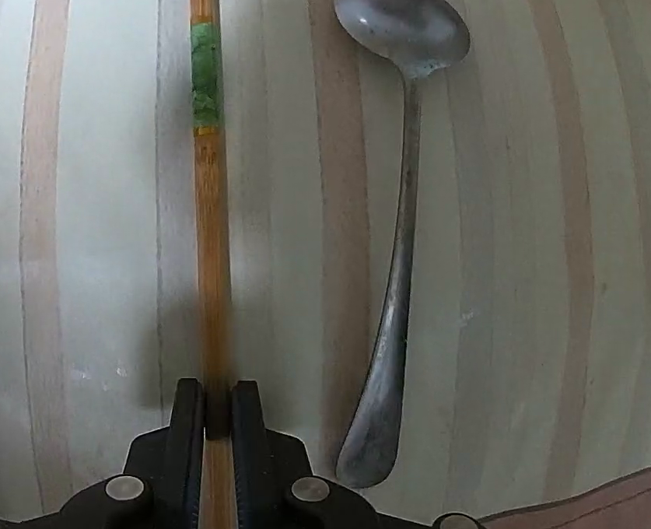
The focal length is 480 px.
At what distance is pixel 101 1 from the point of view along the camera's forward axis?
0.386ft

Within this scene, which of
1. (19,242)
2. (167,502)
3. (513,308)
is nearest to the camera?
(167,502)

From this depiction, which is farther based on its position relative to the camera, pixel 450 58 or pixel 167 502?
pixel 450 58

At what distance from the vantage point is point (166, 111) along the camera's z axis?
122mm

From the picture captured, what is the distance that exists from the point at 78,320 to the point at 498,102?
5.58 inches

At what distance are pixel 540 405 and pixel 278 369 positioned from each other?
0.088m

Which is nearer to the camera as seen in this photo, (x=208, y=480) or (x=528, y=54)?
(x=208, y=480)

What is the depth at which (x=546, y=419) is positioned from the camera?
0.144 metres

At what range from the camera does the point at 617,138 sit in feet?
0.490

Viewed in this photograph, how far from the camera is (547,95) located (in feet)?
0.470

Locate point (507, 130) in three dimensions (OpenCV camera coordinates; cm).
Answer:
(5.9, -4.1, 14.0)

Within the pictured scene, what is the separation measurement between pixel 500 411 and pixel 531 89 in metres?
0.103

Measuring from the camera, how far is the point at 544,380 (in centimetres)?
14.3

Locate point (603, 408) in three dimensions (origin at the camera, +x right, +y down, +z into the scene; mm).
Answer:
(105, 50, 149)

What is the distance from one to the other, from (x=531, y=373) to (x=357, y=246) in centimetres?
7.1

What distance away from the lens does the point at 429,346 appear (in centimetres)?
13.5

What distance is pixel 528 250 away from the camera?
0.464ft

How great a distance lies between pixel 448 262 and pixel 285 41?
0.078 meters

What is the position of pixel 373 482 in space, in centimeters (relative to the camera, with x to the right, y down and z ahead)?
(1.7, 6.4, 13.2)

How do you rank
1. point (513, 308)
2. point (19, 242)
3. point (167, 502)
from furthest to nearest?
point (513, 308) > point (19, 242) > point (167, 502)

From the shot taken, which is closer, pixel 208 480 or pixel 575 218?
pixel 208 480

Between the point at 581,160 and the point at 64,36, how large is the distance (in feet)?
0.557

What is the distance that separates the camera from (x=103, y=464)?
11.9 cm
